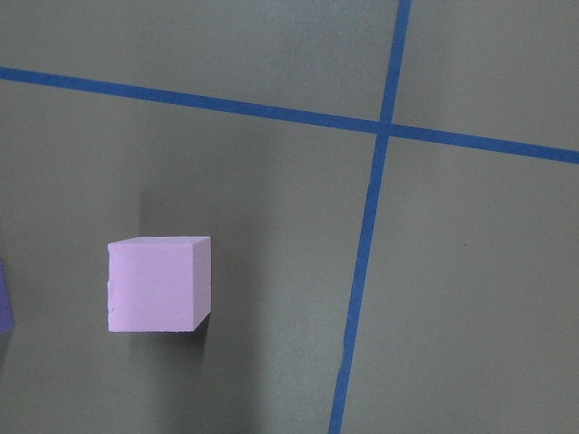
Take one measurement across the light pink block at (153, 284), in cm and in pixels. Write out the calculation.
Physical size ≈ 7.6 cm
Edges: (109, 284), (210, 284)
Size in pixels = 210 − 109 = 101 px
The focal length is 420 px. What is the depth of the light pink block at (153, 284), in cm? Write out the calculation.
Distance from the camera = focal length × physical size / size in pixels = 420 × 7.6 / 101 = 31.6 cm
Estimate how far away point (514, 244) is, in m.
0.350
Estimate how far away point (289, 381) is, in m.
0.359
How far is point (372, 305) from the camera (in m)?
0.355
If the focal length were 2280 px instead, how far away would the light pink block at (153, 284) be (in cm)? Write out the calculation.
Distance from the camera = focal length × physical size / size in pixels = 2280 × 7.6 / 101 = 171.6 cm
